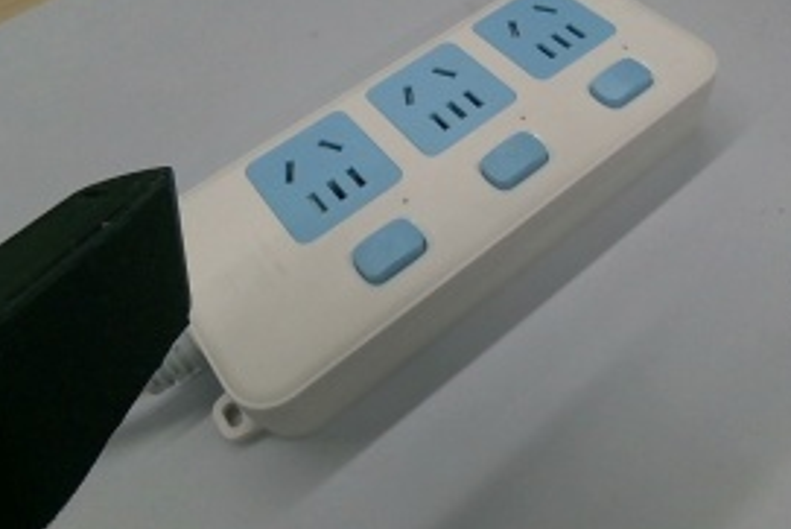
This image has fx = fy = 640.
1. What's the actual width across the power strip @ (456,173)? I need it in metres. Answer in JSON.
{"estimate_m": 0.072}
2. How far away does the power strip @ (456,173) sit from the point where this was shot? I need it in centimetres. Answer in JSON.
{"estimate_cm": 17.2}
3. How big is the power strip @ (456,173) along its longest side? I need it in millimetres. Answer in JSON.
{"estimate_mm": 163}
